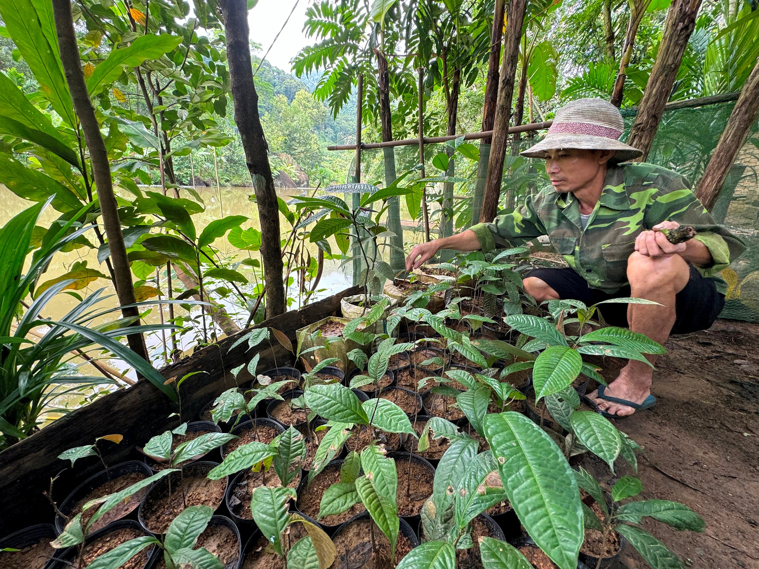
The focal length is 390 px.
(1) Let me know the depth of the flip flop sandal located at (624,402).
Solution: Approximately 1.25 meters.
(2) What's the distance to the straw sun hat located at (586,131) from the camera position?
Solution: 1.21 meters.
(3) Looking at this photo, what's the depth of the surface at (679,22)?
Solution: It's 1.34 meters away.
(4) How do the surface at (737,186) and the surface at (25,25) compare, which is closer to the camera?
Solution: The surface at (25,25), it seems.
